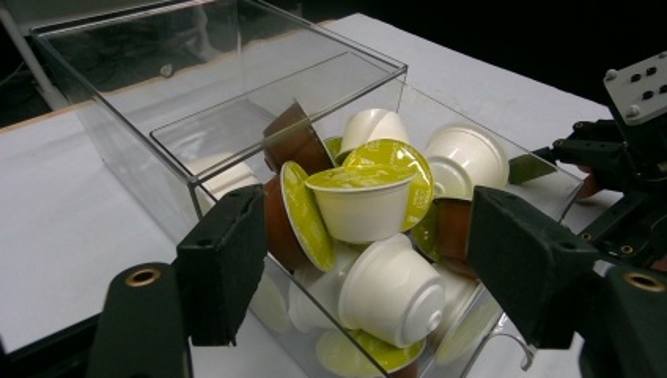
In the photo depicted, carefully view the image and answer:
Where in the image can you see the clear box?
(142,148)

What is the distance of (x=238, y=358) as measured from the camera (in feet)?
0.690

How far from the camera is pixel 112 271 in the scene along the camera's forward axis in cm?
23.5

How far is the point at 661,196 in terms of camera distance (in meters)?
0.219

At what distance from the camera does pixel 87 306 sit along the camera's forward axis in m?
0.213

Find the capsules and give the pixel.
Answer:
(370, 205)

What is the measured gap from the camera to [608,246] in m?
0.219

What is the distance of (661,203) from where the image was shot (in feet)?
0.720

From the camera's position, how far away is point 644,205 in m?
0.220
